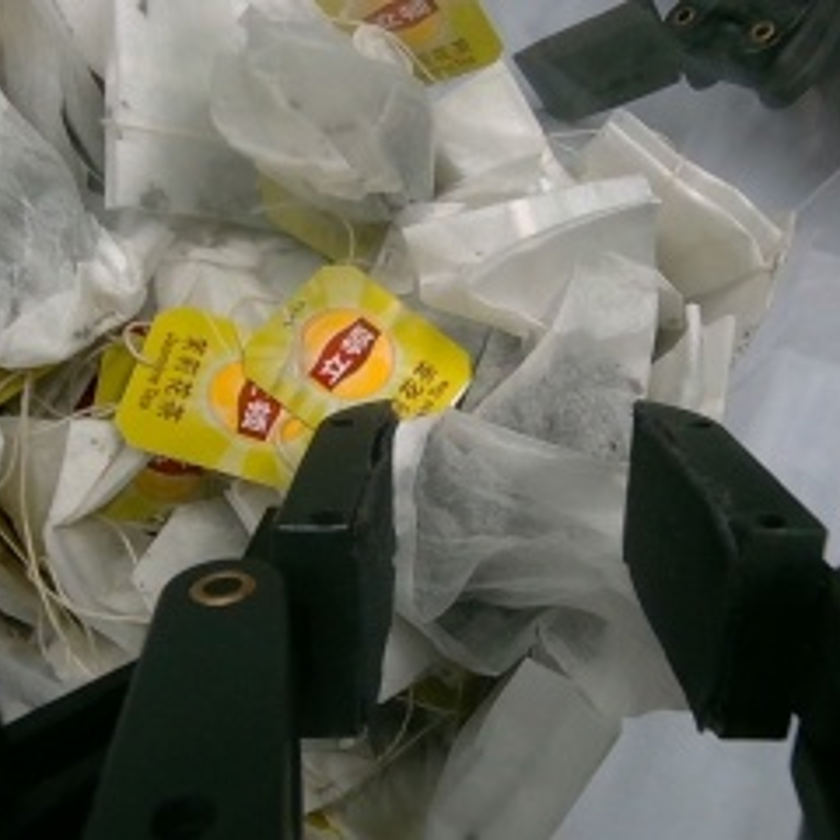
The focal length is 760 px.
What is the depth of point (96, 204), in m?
0.123
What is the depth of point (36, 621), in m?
0.108
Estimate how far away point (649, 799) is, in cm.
16.0
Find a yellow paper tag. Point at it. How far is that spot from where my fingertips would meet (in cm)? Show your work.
Where the fingertips would meet: at (502, 471), depth ≈ 11.4 cm
Yellow paper tag: at (341, 355), depth ≈ 12.2 cm
Forward = object depth − fingertip depth = 12.2 − 11.4 = 0.8 cm
Right of the fingertips ≈ -2.5 cm
Down from the fingertips ≈ -1.8 cm
Total distance = √(forward² + right² + down²) = √(0.8² + (-2.5)² + (-1.8)²) = 3.2 cm
